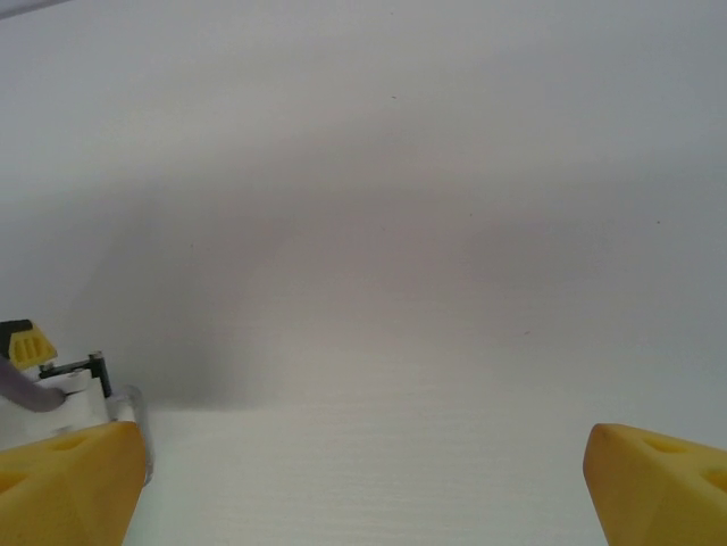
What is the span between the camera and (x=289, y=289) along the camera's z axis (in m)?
0.272

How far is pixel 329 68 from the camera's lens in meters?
0.327

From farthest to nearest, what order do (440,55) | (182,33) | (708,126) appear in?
(182,33)
(440,55)
(708,126)

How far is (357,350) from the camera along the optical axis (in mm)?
246

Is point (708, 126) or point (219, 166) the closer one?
point (708, 126)

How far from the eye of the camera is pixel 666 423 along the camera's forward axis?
19.3 centimetres

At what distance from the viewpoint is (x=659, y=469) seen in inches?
2.84

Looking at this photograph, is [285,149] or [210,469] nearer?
[210,469]

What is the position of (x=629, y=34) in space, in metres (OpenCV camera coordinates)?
(0.159, -0.143, 0.265)

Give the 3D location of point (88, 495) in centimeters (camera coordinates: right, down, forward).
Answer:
(-4.7, 3.8, 7.5)

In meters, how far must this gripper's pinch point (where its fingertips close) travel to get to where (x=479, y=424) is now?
0.138

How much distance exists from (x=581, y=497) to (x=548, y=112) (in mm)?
207

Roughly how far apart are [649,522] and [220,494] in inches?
8.72

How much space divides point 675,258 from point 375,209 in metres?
0.160

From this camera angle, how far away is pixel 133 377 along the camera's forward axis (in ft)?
0.925

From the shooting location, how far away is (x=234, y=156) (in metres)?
0.323

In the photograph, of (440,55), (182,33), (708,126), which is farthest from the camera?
(182,33)

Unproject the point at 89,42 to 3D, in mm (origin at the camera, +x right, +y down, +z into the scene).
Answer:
(-270, -225, 429)

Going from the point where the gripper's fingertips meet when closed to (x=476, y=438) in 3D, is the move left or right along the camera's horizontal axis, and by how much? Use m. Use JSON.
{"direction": "right", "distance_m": 0.052}

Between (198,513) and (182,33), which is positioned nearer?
(198,513)

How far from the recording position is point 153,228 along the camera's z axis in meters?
0.321

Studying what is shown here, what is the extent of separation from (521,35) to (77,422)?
1.067ft

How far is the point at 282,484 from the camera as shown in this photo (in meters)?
0.232

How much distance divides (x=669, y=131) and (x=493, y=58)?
0.114 metres

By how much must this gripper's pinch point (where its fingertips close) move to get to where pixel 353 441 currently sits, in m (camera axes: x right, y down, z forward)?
(-0.007, 0.052, 0.135)

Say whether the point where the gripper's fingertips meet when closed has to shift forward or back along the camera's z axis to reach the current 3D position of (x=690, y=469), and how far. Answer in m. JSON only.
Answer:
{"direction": "back", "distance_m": 0.023}

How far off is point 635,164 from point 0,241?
0.467 m
